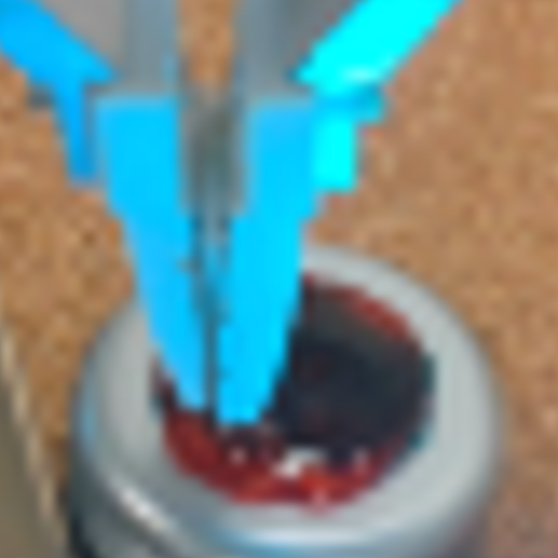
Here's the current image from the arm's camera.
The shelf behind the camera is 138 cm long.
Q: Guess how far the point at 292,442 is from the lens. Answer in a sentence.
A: From where the picture was taken, the point at 292,442 is about 20.4 centimetres away.
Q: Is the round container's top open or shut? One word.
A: Open
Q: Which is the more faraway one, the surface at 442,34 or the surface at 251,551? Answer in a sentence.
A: Between the surface at 442,34 and the surface at 251,551, the more distant from the lens is the surface at 442,34.
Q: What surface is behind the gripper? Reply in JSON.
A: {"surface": "brown speckled surface"}
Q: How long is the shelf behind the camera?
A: 138 cm
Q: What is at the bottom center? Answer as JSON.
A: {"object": "round silver-grey container"}
